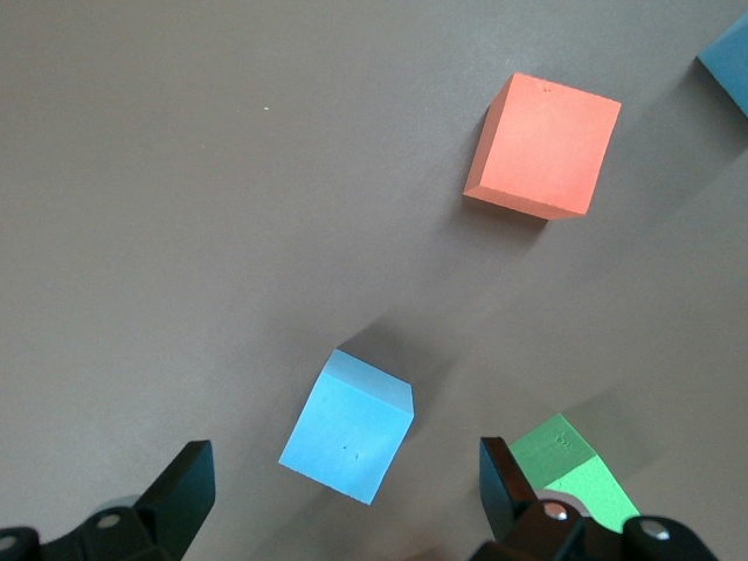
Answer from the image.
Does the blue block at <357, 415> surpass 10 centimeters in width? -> no
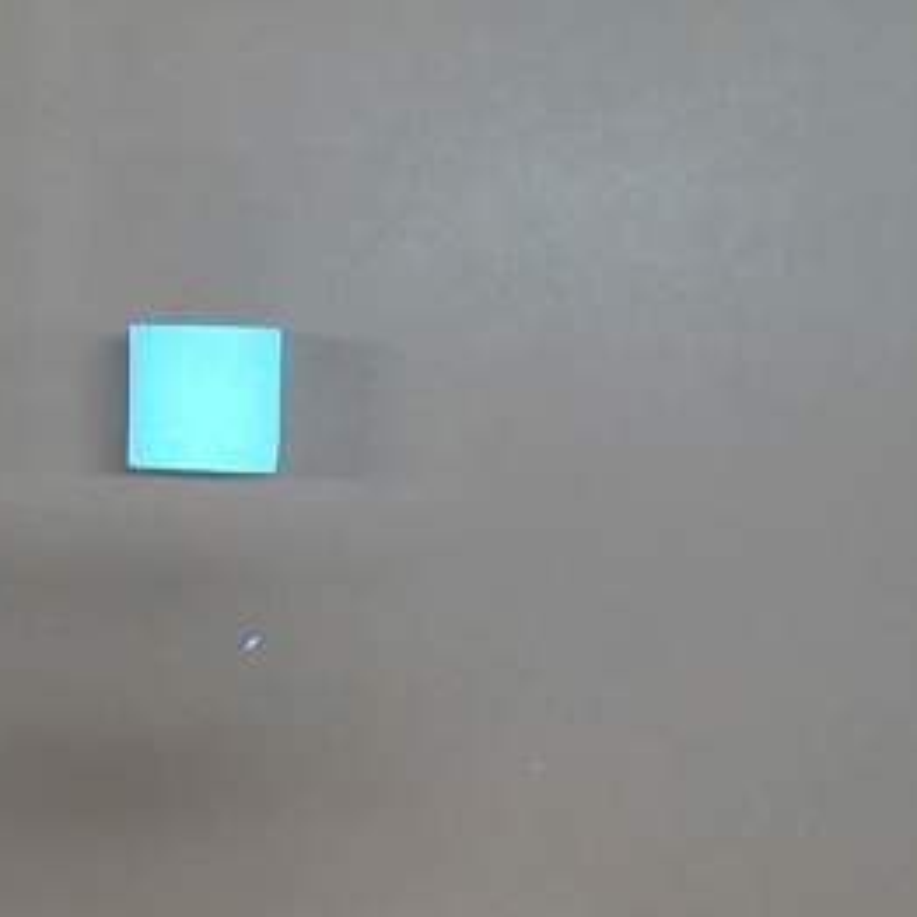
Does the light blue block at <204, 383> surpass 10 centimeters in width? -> no
